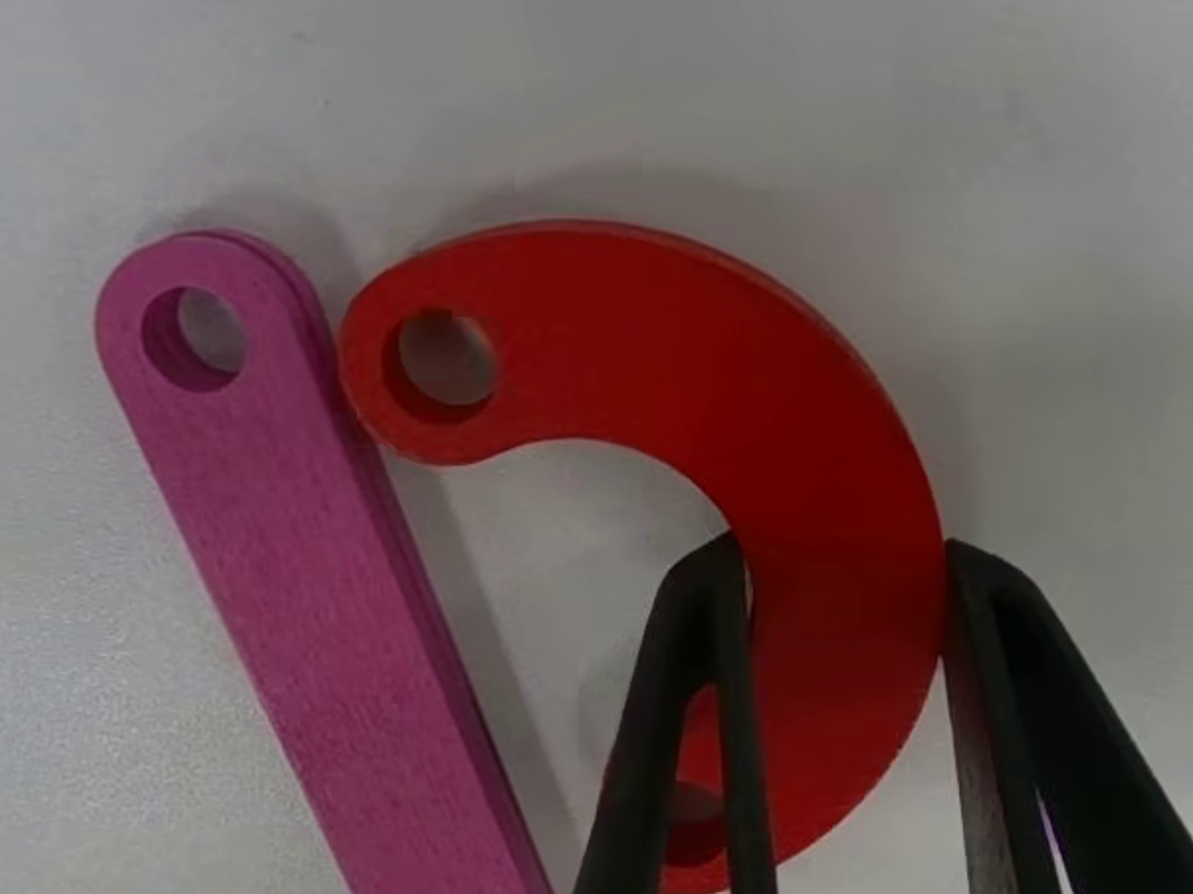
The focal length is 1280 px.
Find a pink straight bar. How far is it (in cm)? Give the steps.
Pixel: (262, 454)
Endpoints: (269, 719), (449, 636)
Span in pixels = √((449 − 269)² + (719 − 636)²) = 198 px
True span ≈ 2.0 cm
Depth = focal length × true span / span in pixels = 1280 × 2.0 / 198 = 12.9 cm
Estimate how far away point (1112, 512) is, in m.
0.126
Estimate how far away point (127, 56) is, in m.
0.110
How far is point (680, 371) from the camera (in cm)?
10.8
